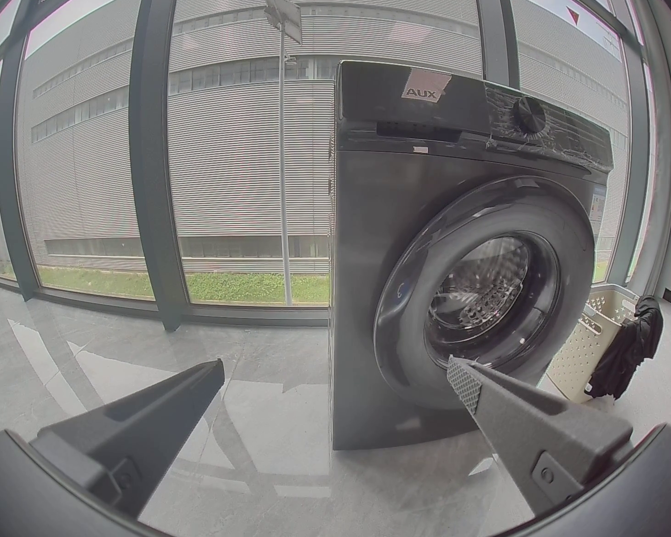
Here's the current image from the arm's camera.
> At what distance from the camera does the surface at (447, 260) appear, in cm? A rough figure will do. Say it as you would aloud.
Thirty-three centimetres.
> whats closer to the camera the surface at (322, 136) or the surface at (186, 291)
The surface at (322, 136).
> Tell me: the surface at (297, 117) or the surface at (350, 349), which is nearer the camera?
The surface at (350, 349).
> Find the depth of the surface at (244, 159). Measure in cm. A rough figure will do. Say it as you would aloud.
Eighty-seven centimetres.
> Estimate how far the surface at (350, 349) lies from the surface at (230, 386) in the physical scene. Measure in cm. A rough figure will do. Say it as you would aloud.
Sixty centimetres.
